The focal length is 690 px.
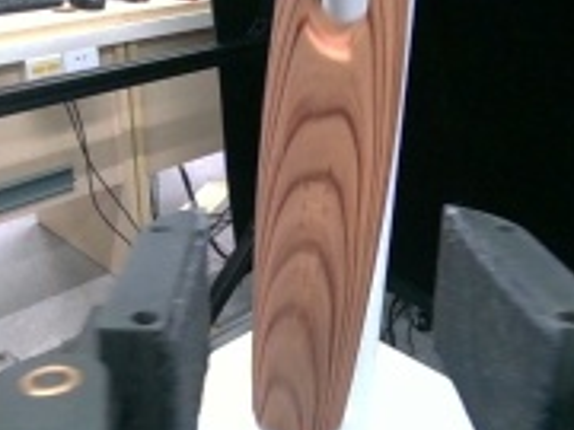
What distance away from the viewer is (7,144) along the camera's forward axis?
4.932 ft

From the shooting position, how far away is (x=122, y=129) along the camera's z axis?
1.684m

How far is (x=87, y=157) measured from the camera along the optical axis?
164.3 centimetres

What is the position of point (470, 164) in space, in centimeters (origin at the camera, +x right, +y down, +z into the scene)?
(32.7, -9.1, 126.2)

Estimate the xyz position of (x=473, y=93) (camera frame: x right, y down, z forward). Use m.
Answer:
(0.319, -0.208, 1.210)

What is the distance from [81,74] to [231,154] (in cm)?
43.1

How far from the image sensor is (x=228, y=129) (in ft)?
4.997

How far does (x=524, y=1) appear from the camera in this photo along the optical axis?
1.099 m

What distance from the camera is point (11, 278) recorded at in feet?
6.416

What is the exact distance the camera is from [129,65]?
127.6 cm

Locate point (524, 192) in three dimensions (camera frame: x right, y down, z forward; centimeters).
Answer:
(40.5, -3.8, 120.6)

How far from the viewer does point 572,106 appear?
3.610ft

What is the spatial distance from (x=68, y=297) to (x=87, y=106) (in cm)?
57.4

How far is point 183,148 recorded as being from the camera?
182.3 centimetres
